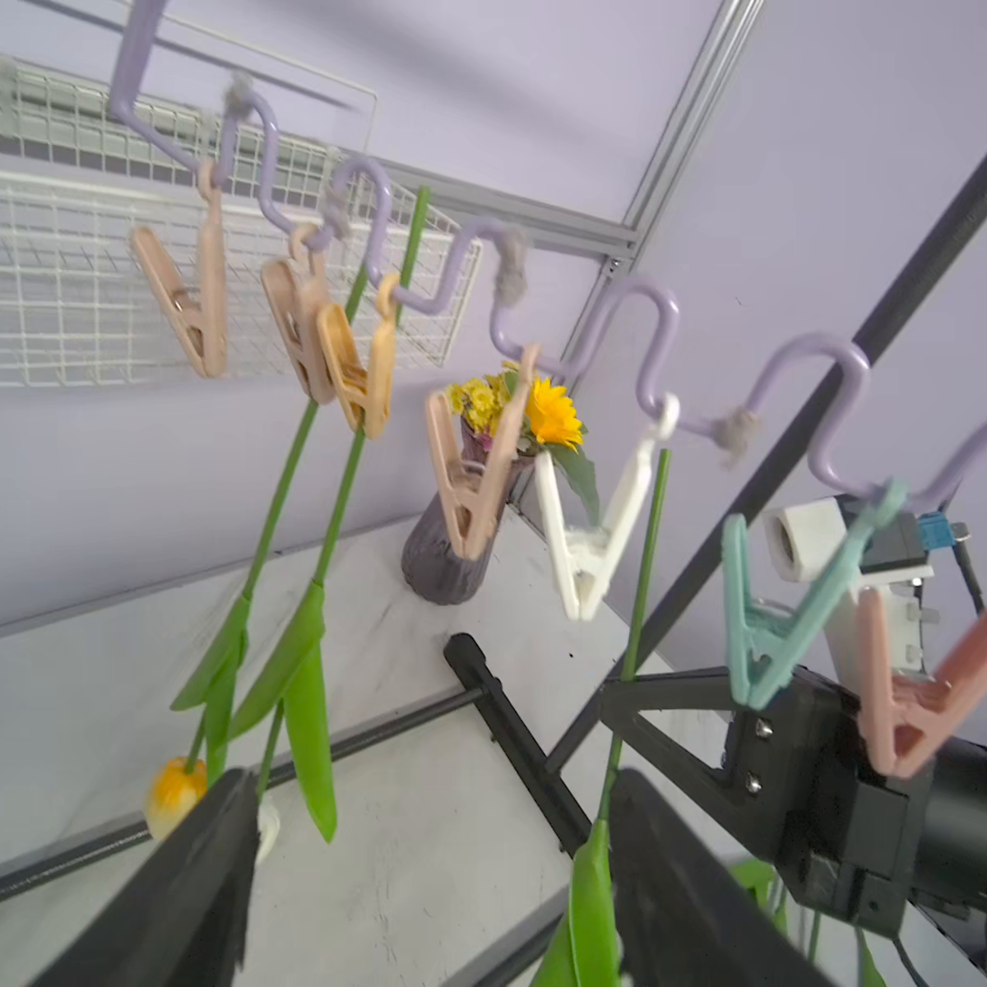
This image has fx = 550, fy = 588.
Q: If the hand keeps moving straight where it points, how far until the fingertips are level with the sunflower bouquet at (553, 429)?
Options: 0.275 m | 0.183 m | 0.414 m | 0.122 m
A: 0.414 m
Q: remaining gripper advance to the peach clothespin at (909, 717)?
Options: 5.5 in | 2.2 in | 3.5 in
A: 2.2 in
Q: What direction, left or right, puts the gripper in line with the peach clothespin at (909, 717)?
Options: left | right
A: right
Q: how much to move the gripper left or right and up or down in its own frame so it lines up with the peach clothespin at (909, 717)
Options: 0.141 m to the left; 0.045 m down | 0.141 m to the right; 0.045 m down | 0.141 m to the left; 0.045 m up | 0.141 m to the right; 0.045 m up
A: 0.141 m to the right; 0.045 m down
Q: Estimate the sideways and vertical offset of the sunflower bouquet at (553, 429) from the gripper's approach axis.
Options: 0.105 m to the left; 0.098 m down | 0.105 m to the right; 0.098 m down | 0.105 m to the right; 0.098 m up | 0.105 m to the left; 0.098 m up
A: 0.105 m to the right; 0.098 m down
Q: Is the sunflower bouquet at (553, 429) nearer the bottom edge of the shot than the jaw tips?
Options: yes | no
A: no
